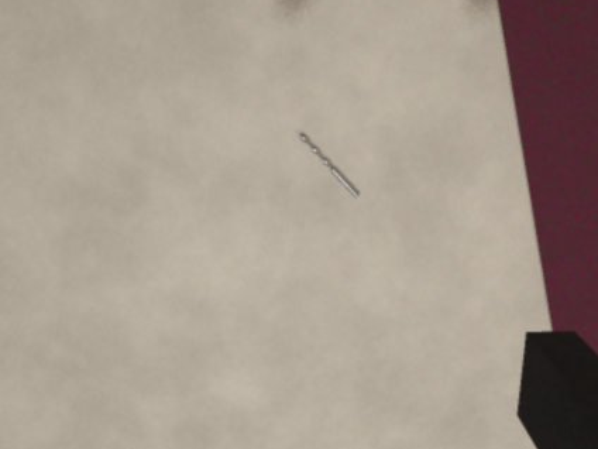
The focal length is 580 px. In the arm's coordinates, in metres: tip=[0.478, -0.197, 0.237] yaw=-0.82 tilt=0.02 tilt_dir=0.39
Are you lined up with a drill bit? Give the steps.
Drill bit: pixel (332, 170)
Going straight down, the gripper lands at: (289, 143)
Error right in the image ≈ 0.028 m
Error up in the image ≈ -0.017 m
Image right, in the arm's axes = (cos(yaw), sin(yaw)) = (cos(-0.82), sin(-0.82)) = (0.682, -0.731)
Image up, in the arm's axes = (-sin(yaw), cos(yaw)) = (0.731, 0.682)
Move = error right * image right + error up * image up = 0.028 * (0.682, -0.731) + (-0.017) * (0.731, 0.682) = (0.007, -0.032) m
New position = tip + move = (0.478, -0.197) + (0.007, -0.032) = (0.485, -0.229) m
Length of the move = sqrt(0.007^2 + (-0.032)^2) = 0.033 m
Lined up (within 0.02 m)? 0.033 >= 0.02, so no
